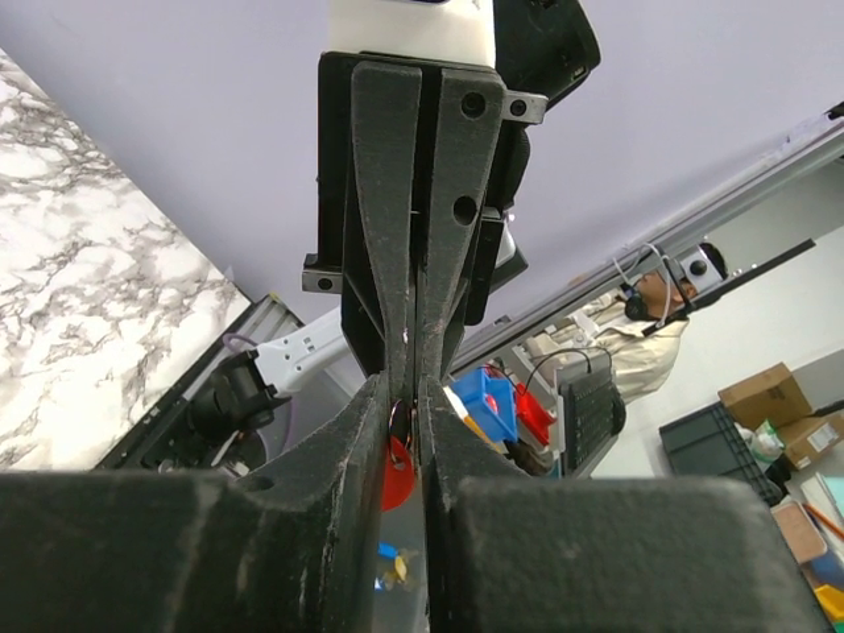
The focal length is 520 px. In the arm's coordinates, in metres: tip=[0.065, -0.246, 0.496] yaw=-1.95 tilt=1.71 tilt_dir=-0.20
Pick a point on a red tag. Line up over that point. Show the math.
Red tag: at (400, 478)
Spot straight below the gripper: left of the picture
Error right in the picture ≈ 0.012 m
Error up in the picture ≈ -0.019 m
Picture right, in the arm's axes = (cos(yaw), sin(yaw)) = (cos(-1.95), sin(-1.95)) = (-0.370, -0.929)
Picture up, in the arm's axes = (-sin(yaw), cos(yaw)) = (0.929, -0.370)
Move = error right · picture right + error up · picture up = 0.012 · (-0.370, -0.929) + (-0.019) · (0.929, -0.370) = (-0.022, -0.004) m
Goal = tip + move = (0.065, -0.246) + (-0.022, -0.004) = (0.043, -0.250) m
Distance to move = √((-0.022)² + (-0.004)²) = 0.022 m
Lined up before the move (within 0.02 m)? 0.022 ≥ 0.02, so no
